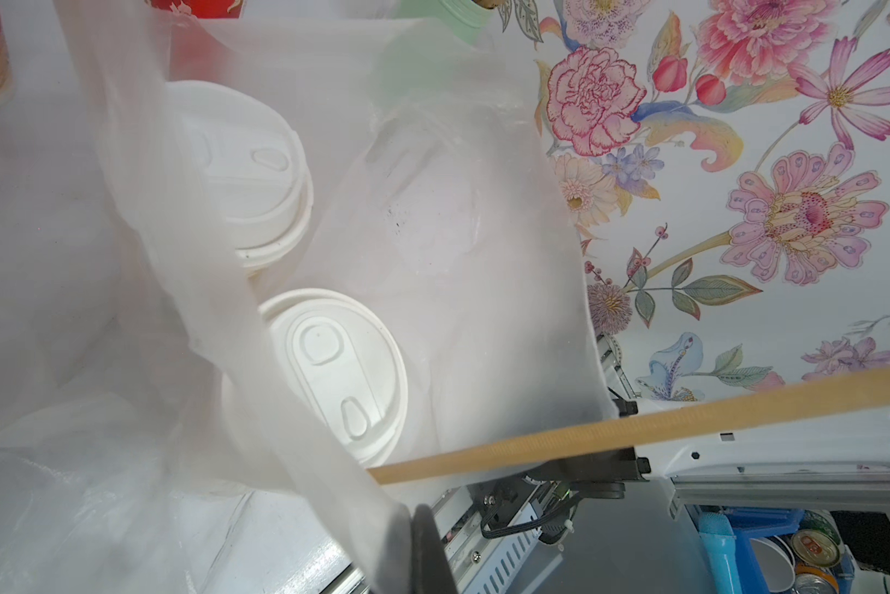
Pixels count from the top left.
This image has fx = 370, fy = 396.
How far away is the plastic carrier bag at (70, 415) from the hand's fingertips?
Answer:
27.4 centimetres.
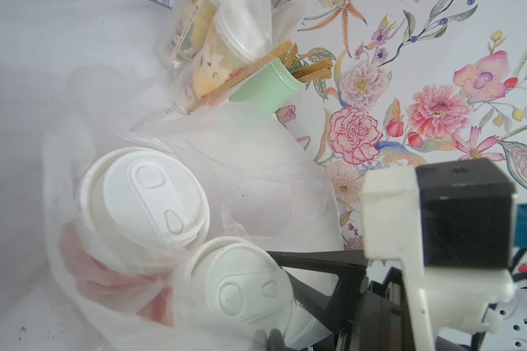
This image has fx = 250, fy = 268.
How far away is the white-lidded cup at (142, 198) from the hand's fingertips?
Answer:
11.1 centimetres.
